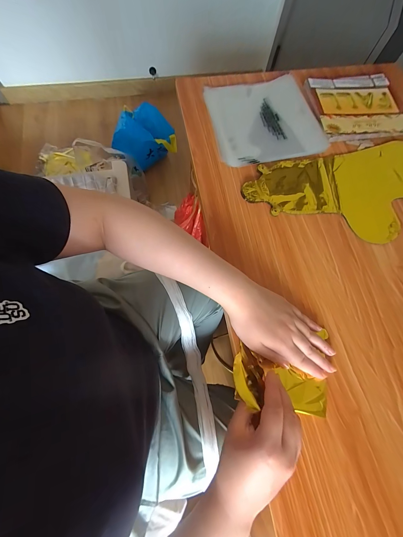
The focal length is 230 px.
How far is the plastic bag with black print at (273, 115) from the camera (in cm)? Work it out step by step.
Opposite edges: (213, 129), (313, 113)
Physical size ≈ 20.2 cm
Size in pixels = sqrt((313 - 213)^2 + (129 - 113)^2) = 101 px
Depth = focal length * physical size / size in pixels = 230 * 20.2 / 101 = 46.0 cm
